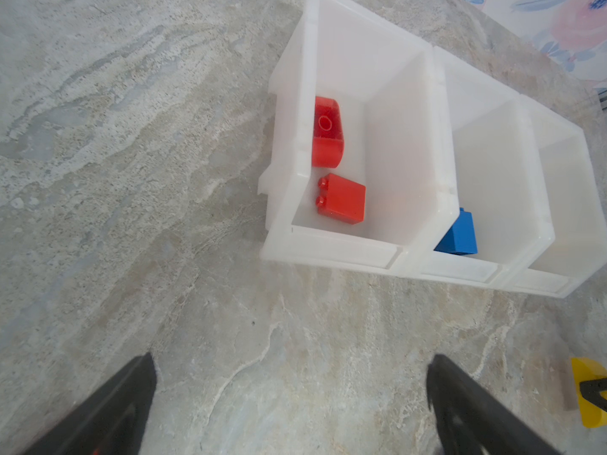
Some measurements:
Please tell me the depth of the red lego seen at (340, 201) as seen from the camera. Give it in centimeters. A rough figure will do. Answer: 24 cm
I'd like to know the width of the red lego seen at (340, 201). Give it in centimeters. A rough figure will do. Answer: 4 cm
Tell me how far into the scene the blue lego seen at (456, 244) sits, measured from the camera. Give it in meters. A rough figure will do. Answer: 0.27 m
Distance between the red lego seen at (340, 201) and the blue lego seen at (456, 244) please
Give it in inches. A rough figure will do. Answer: 5 in
